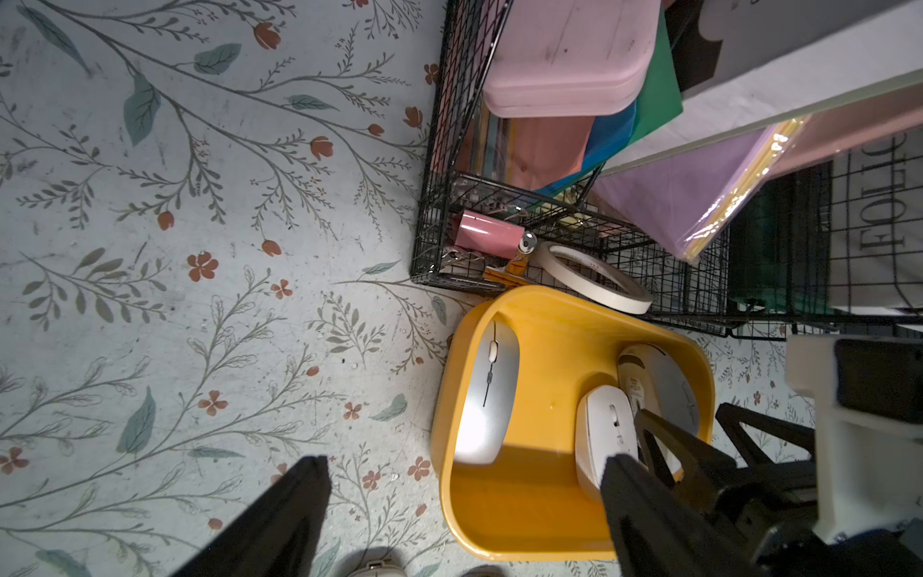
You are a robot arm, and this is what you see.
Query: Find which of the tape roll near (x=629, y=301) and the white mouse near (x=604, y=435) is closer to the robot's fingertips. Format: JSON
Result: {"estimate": "tape roll"}
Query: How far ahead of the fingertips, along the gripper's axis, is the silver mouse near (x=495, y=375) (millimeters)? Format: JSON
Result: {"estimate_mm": 124}
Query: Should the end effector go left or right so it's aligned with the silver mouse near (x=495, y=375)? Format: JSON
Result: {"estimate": "right"}
